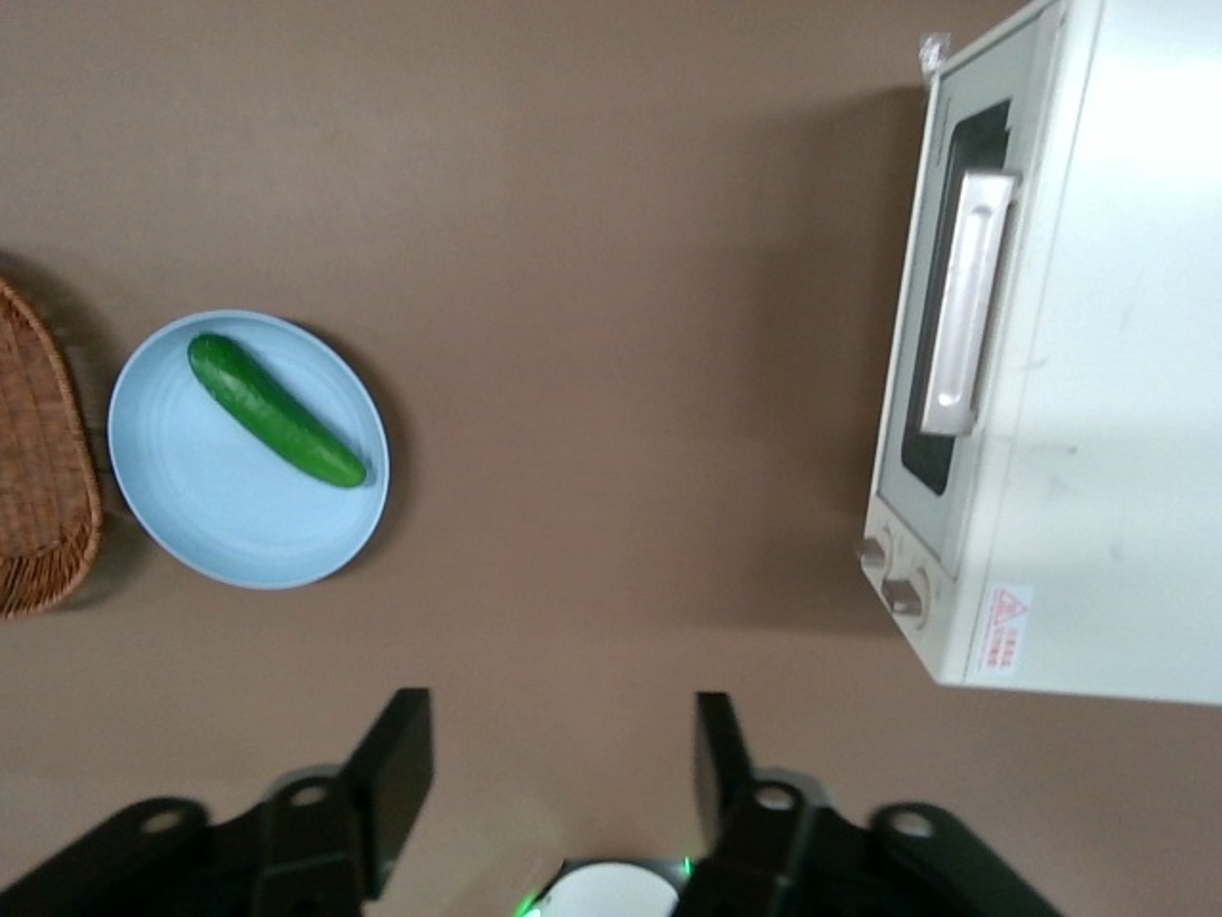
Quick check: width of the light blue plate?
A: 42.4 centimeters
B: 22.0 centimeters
B
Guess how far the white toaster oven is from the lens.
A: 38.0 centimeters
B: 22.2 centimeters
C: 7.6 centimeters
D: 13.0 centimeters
A
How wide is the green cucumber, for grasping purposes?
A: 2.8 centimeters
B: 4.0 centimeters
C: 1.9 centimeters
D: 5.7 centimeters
B
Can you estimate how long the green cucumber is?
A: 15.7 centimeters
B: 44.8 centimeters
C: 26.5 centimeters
A
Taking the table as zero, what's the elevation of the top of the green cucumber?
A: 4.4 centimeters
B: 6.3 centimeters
A
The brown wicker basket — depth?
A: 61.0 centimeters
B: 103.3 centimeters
A
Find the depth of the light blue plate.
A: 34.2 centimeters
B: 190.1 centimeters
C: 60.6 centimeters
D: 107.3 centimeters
C
